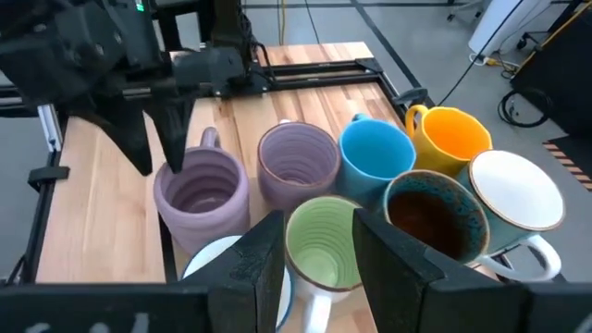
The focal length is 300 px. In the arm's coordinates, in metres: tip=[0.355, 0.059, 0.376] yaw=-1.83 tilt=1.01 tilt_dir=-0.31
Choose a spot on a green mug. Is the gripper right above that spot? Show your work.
Green mug: at (318, 245)
Going straight down, the gripper lands at: (289, 308)
Gap right in the image ≈ 0.034 m
Gap up in the image ≈ 0.072 m
Image right, in the arm's axes = (cos(yaw), sin(yaw)) = (cos(-1.83), sin(-1.83)) = (-0.256, -0.967)
Image up, in the arm's axes = (-sin(yaw), cos(yaw)) = (0.967, -0.256)
Move = gap right × image right + gap up × image up = 0.034 × (-0.256, -0.967) + 0.072 × (0.967, -0.256) = (0.061, -0.051) m
Target = tip + move = (0.355, 0.059) + (0.061, -0.051) = (0.416, 0.008) m
Length of the move = √(0.061² + (-0.051)²) = 0.080 m
Lined up (within 0.02 m)? 0.080 ≥ 0.02, so no
